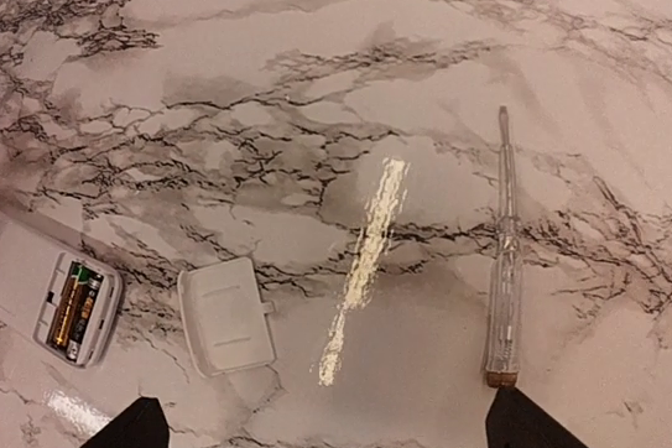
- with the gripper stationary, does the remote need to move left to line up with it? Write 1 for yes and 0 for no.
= 0
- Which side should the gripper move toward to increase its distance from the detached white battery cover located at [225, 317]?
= right
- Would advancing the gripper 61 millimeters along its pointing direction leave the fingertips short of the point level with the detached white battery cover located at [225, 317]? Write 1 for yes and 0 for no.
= 1
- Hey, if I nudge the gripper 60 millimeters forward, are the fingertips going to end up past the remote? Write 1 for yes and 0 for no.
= 0
